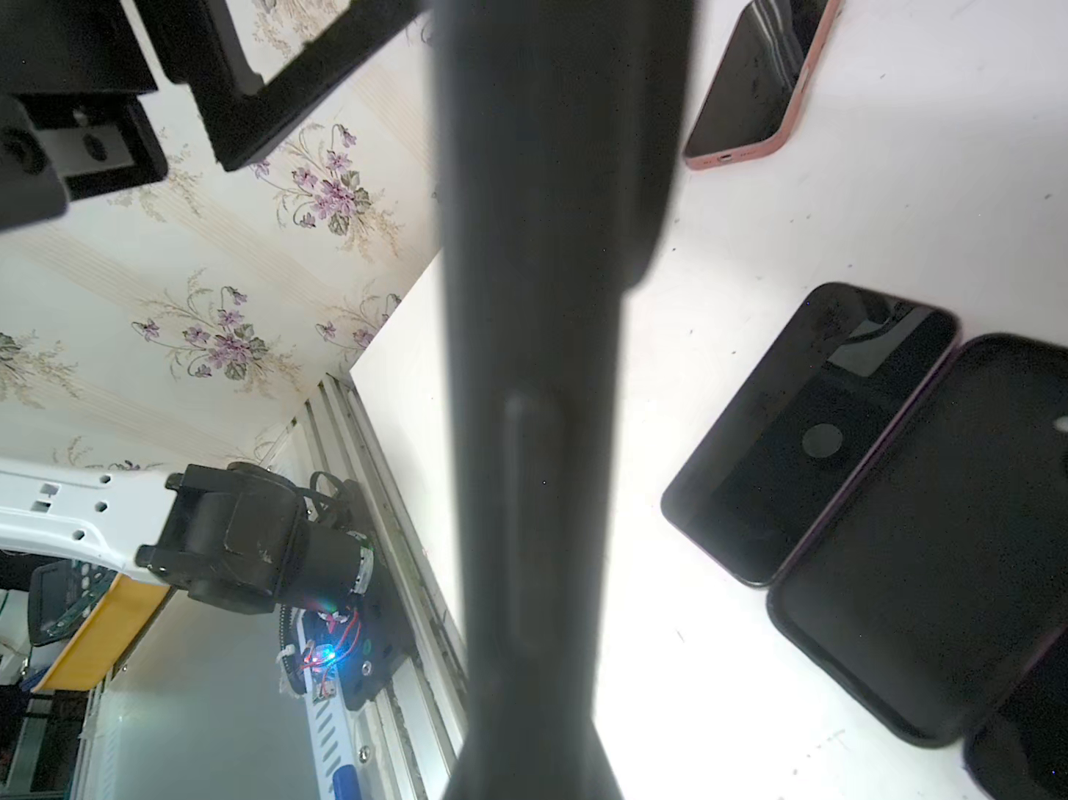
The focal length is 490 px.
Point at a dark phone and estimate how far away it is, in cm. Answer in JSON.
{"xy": [856, 353], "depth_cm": 24.2}
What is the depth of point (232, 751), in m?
0.446
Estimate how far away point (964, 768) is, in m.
0.170
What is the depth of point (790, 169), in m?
0.319
